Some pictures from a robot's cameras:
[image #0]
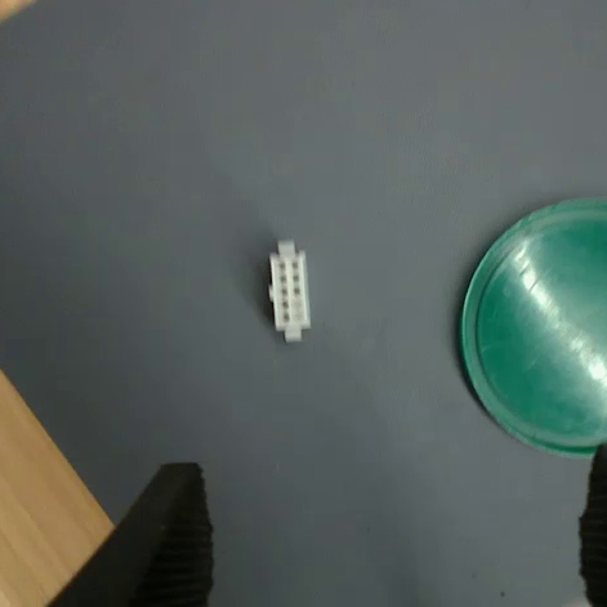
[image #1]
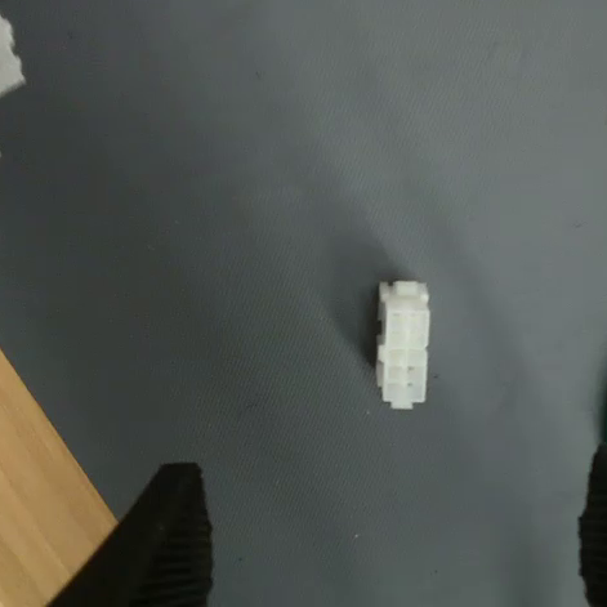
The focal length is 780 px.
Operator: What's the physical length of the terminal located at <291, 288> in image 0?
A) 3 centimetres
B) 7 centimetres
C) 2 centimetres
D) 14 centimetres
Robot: A) 3 centimetres
